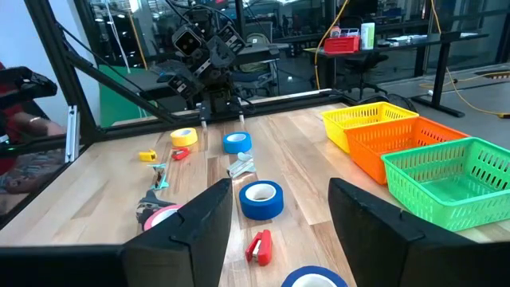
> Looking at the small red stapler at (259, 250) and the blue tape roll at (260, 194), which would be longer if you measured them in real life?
The blue tape roll
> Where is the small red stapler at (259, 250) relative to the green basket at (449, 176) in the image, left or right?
Left
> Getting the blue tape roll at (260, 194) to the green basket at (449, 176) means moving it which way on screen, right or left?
Right
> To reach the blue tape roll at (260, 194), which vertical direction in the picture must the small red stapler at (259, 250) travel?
Up
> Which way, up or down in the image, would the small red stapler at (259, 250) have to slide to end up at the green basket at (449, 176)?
Up
